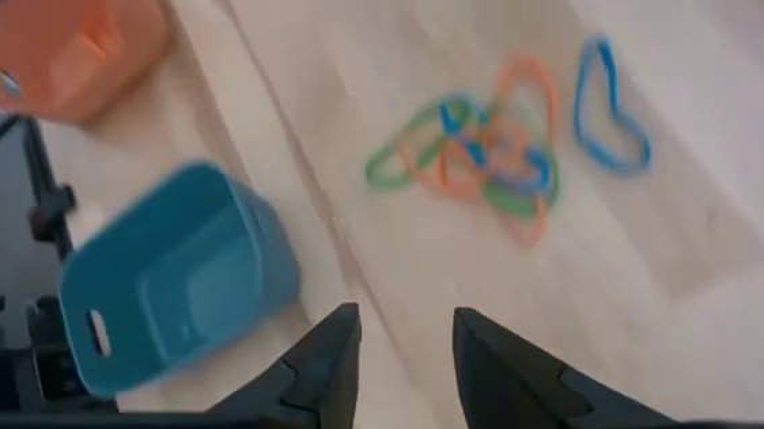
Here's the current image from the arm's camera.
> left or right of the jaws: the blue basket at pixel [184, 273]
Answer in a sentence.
To line up with the blue basket at pixel [184, 273], the gripper must shift left.
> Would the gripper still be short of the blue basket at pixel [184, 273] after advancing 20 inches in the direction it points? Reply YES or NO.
NO
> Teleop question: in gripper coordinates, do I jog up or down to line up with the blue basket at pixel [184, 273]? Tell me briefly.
It's down in the gripper's frame.
